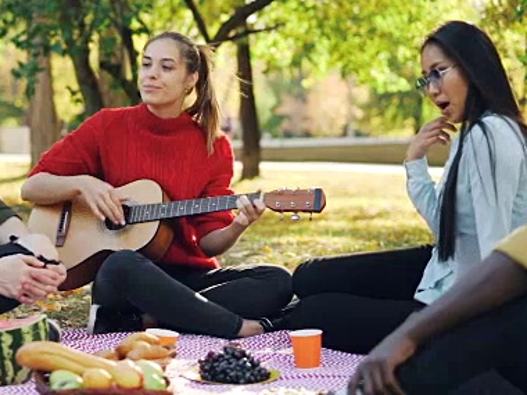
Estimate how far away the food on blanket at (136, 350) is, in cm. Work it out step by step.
Edge pixels: (99, 351), (173, 358)
Real size ~ 26.4 cm
Size in the image = sqrt((173 - 99)**2 + (358 - 351)**2) = 74 px
Focal length ~ 1300 px
Depth = focal length * real size / size in the image = 1300 * 26.4 / 74 = 463.8 cm
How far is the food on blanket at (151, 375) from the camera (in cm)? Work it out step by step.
Edge pixels: (136, 361), (166, 389)
Real size ~ 12.2 cm
Size in the image = sqrt((166 - 136)**2 + (389 - 361)**2) = 41 px
Depth = focal length * real size / size in the image = 1300 * 12.2 / 41 = 386.8 cm
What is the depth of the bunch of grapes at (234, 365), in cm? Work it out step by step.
Edge pixels: (198, 371), (270, 372)
Real size ~ 25.0 cm
Size in the image = sqrt((270 - 198)**2 + (372 - 371)**2) = 72 px
Depth = focal length * real size / size in the image = 1300 * 25.0 / 72 = 451.4 cm
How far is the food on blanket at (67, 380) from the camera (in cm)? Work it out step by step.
Edge pixels: (48, 380), (82, 380)
Real size ~ 10.1 cm
Size in the image = 82 - 48 = 34 px
Depth = focal length * real size / size in the image = 1300 * 10.1 / 34 = 386.2 cm
